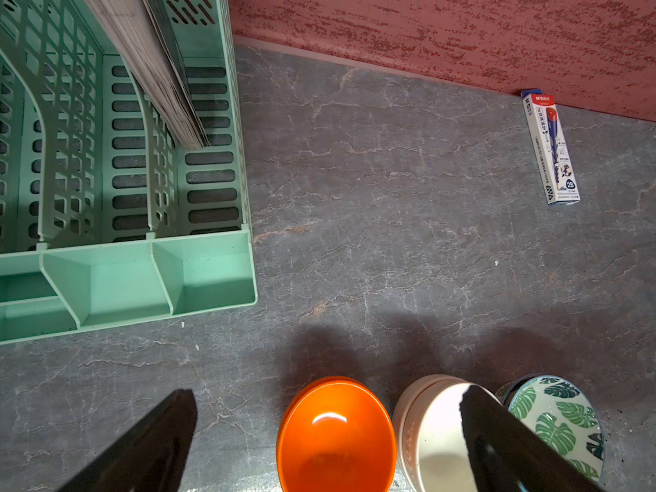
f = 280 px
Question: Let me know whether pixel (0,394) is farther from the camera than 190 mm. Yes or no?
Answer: Yes

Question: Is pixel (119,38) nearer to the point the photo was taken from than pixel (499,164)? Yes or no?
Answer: Yes

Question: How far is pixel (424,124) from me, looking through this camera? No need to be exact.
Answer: 434 mm

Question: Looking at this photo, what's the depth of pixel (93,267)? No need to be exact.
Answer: 280 mm

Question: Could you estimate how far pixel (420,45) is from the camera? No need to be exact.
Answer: 431 mm

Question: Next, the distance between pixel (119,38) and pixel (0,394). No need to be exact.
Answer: 331 mm

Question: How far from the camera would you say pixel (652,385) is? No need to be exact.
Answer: 421 mm

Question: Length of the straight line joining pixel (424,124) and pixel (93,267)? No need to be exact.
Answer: 466 mm

